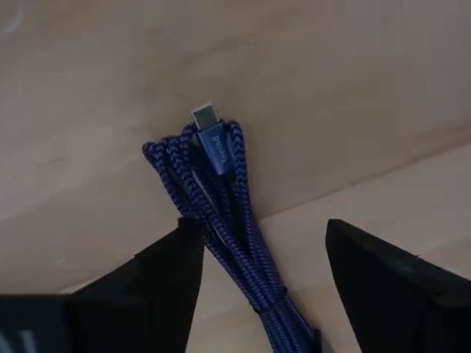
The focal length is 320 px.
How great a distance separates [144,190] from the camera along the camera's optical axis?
0.427 feet

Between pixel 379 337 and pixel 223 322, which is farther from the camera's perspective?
pixel 223 322

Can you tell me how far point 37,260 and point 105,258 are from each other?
0.105ft

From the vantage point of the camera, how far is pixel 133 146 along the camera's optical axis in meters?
0.12

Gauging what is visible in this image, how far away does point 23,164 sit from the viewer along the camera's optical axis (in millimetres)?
124

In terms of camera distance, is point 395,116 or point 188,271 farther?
point 395,116

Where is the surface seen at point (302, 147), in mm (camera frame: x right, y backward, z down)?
(26, -121, -11)

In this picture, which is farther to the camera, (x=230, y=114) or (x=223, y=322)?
(x=223, y=322)

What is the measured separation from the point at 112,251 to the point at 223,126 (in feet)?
0.27

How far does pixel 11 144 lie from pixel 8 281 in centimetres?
7.8

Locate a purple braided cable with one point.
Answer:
[219, 196]

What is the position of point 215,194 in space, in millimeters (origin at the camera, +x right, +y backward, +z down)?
(-7, -120, 7)

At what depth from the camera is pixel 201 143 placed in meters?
0.11

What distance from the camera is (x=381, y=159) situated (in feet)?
0.41

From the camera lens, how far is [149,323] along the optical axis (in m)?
0.06

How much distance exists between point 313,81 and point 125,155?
0.07 m

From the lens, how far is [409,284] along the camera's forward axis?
6.3cm

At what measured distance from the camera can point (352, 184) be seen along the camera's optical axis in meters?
0.13
